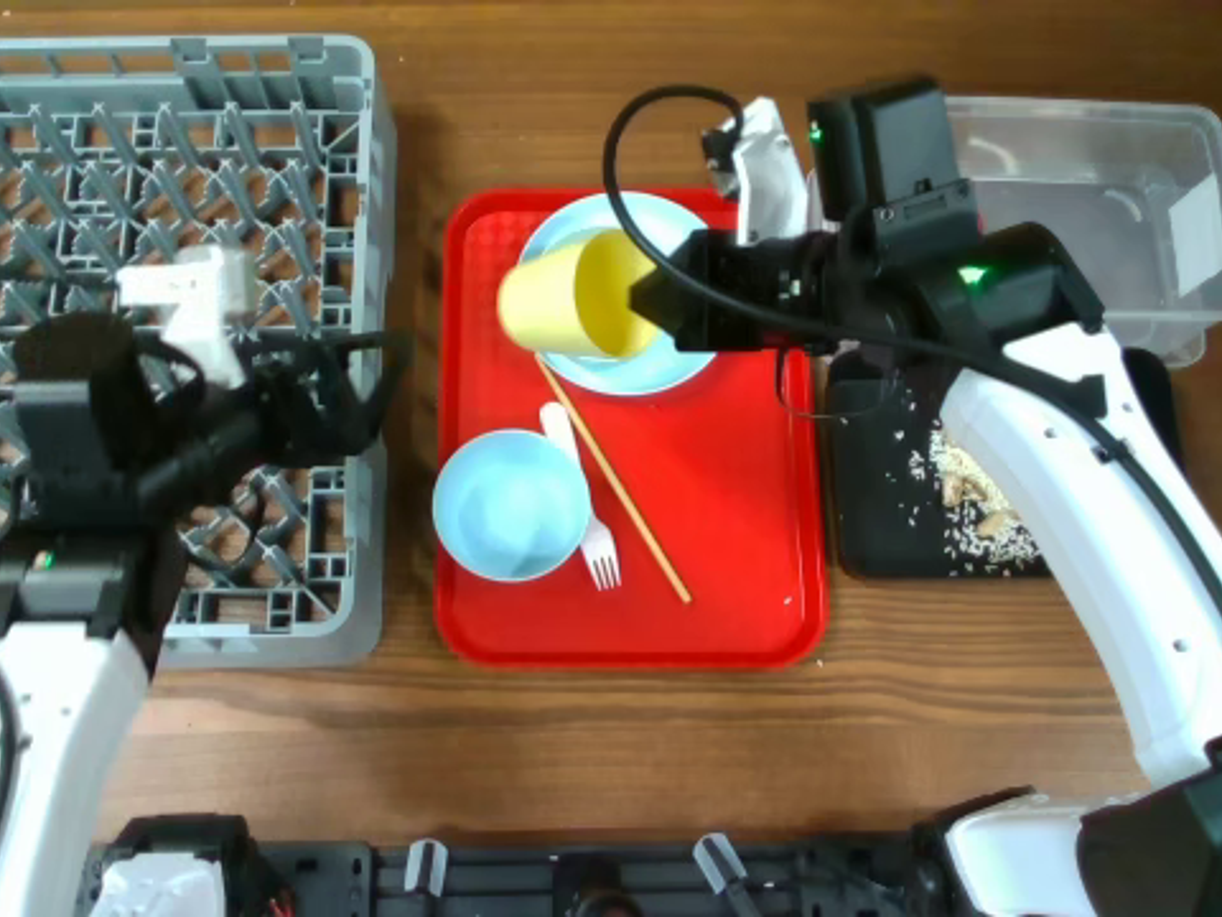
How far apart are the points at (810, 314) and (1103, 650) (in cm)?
22.3
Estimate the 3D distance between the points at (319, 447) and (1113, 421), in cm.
39.8
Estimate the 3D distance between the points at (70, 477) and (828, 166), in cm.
39.4
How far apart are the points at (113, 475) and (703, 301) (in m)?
0.311
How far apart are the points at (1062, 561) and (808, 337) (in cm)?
19.4
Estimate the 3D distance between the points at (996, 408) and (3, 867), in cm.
43.3
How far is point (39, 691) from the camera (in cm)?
49.6
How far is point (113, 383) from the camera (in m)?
0.553
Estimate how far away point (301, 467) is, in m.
0.653
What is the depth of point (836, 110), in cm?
54.4
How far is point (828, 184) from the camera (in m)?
0.566
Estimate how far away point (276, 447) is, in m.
0.659
